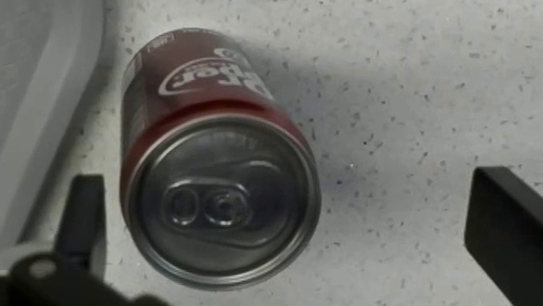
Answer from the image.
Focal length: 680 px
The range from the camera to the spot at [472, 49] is 29.9 cm.
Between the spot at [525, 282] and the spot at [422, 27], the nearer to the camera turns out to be the spot at [525, 282].
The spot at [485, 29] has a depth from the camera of 29.7 cm.
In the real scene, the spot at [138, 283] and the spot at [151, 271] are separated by 0.8 cm, point to point.
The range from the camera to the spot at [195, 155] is 18.0 cm.
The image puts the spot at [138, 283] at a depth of 30.8 cm.
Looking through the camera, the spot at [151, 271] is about 30.8 cm away.
